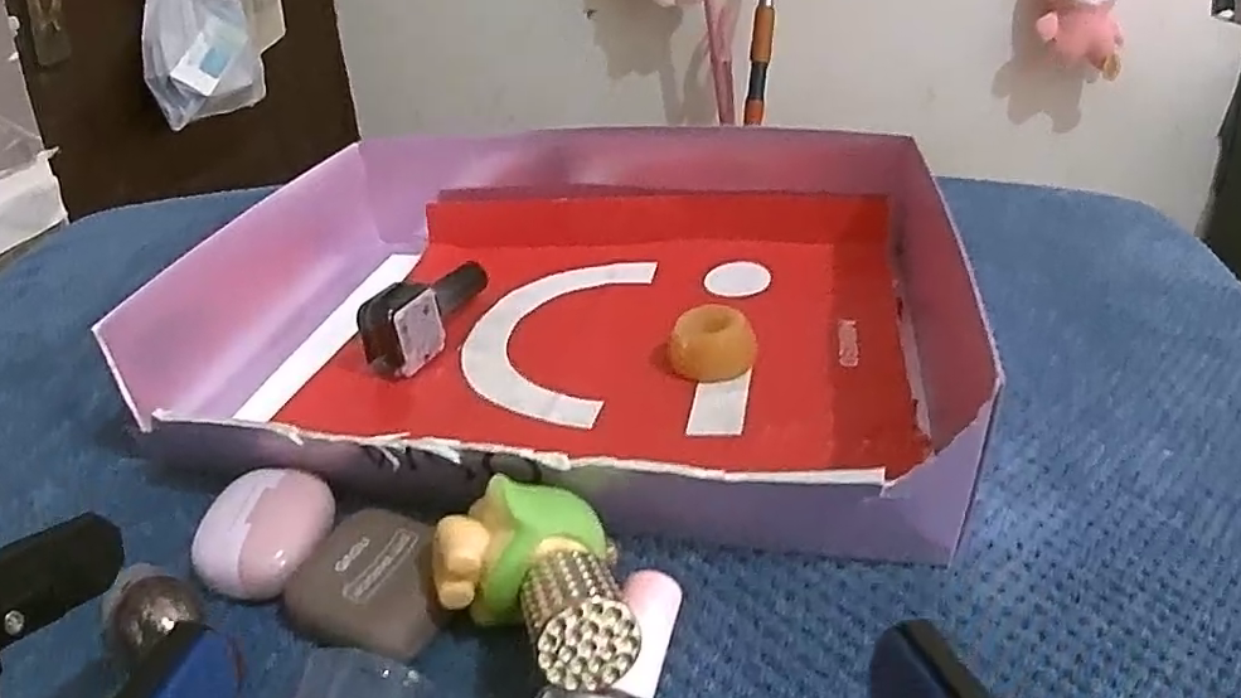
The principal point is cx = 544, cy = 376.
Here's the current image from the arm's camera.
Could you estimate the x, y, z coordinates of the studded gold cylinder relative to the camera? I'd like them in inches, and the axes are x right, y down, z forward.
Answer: (0.3, 2.1, 6.9)
